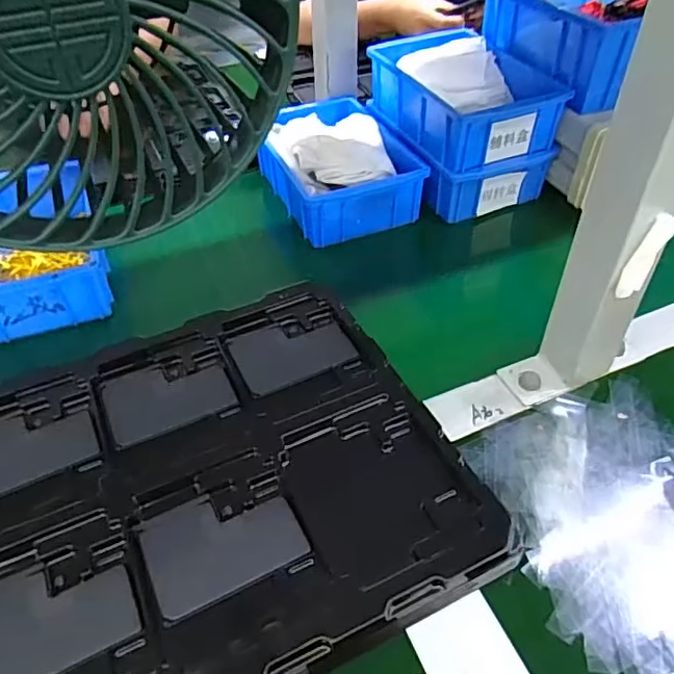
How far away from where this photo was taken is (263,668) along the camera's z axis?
30.5 cm

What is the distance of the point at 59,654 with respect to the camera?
31.8cm

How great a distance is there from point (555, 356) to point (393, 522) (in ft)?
0.657

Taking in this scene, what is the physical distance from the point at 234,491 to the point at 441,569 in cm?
13.9

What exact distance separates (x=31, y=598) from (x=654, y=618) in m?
0.361

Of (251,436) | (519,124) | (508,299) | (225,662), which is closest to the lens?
(225,662)

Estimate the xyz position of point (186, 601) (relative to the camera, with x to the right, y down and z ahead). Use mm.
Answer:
(-85, 150, 337)

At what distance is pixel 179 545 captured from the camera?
36.1 cm

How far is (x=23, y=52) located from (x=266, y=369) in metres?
0.348

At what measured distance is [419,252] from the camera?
68.2 centimetres

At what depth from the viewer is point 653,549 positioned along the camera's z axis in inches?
14.91

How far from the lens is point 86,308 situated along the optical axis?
20.96 inches

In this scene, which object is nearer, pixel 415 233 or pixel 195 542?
pixel 195 542

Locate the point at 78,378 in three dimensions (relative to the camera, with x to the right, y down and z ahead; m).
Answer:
(-0.199, 0.032, 0.457)

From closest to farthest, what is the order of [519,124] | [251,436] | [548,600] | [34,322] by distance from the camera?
[548,600] → [251,436] → [34,322] → [519,124]

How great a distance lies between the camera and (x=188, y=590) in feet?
1.120

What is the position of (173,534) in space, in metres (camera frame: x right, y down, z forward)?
(-0.101, 0.121, 0.366)

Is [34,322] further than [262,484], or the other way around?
[34,322]

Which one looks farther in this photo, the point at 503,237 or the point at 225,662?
the point at 503,237

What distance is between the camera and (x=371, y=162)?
0.625 meters

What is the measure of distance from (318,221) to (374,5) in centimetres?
51.0

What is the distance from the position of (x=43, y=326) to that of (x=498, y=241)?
1.607 feet

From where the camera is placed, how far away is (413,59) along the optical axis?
674 mm
